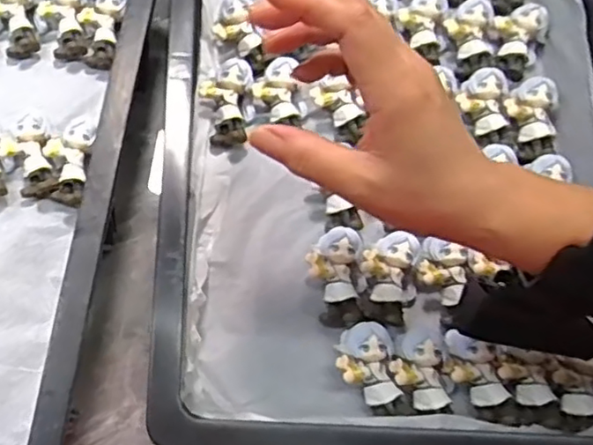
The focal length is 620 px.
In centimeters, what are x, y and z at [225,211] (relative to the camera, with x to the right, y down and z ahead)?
(-5.3, -0.7, 43.5)

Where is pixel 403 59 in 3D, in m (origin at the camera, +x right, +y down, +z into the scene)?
(0.044, -0.071, 0.295)

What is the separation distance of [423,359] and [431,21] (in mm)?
251

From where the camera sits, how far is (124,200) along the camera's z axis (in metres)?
0.427

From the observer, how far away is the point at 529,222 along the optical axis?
320 millimetres

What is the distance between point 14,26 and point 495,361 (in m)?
0.403

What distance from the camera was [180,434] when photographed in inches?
11.46

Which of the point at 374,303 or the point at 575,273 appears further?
the point at 374,303

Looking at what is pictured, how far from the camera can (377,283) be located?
1.384 feet

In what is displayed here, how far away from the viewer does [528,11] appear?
1.631 feet

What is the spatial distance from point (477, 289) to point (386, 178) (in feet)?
0.368

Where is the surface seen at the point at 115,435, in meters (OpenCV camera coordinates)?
(-0.114, 0.134, 0.365)

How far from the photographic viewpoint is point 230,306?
1.342 feet

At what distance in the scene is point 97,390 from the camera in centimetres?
37.5

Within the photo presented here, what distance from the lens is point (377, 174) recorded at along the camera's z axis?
29.9cm

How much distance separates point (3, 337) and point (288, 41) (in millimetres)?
246

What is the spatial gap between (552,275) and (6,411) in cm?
31.2

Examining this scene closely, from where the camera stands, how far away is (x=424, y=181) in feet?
0.990

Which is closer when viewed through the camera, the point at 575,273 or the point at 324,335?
the point at 575,273

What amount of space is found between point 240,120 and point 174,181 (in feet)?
0.378
